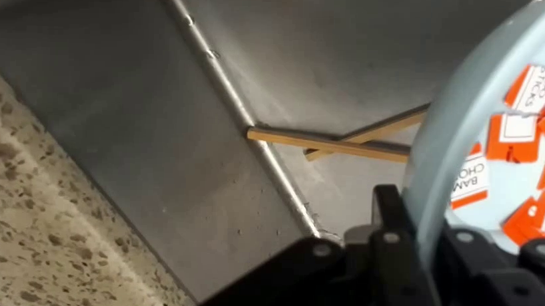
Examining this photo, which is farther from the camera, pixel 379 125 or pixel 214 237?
pixel 379 125

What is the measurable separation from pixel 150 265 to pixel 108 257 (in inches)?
0.80

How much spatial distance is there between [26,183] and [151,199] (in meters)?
0.062

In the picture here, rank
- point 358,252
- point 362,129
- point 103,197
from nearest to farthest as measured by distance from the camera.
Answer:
point 358,252 < point 103,197 < point 362,129

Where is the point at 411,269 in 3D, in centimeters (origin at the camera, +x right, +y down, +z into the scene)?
(3.1, 2.6, 10.5)

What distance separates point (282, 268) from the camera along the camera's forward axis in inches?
4.43

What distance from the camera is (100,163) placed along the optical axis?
8.82 inches

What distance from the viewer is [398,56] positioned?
0.295m

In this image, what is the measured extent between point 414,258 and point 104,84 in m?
0.183

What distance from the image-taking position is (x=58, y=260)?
0.720ft

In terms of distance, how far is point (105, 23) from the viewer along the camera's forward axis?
0.847 ft

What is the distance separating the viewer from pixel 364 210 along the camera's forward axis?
36.3cm

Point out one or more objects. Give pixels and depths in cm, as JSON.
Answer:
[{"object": "sink", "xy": [347, 52], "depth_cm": 30.2}]

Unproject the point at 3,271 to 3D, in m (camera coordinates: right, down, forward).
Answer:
(-0.121, 0.054, 0.232)

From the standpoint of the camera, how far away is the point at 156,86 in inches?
11.03

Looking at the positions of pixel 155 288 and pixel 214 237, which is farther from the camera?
pixel 214 237

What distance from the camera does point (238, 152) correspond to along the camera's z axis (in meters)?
0.337
